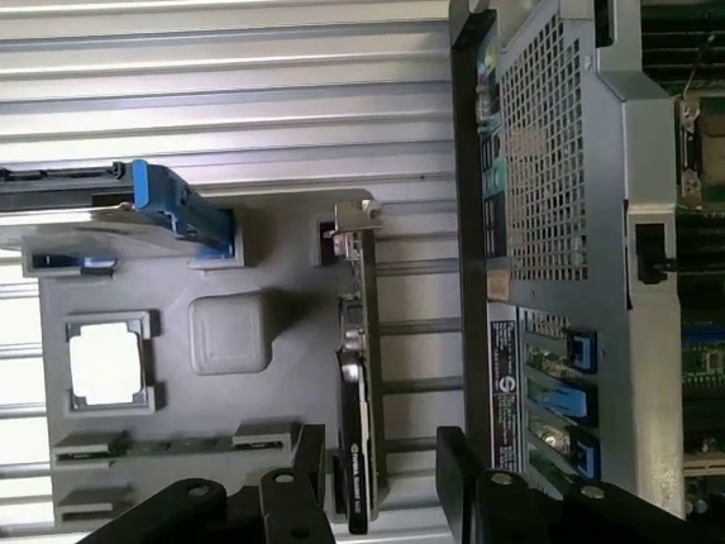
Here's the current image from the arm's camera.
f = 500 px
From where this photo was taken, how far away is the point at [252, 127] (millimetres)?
The camera is 328 mm from the point at [252, 127].
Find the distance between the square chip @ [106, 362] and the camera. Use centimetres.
Estimated at 30 cm.
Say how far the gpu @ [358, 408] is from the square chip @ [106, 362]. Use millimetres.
It's about 163 mm.
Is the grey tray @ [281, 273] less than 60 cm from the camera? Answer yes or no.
Yes.
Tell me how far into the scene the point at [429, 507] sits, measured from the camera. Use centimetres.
33 cm from the camera.
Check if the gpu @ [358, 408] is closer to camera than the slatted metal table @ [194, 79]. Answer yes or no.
Yes.
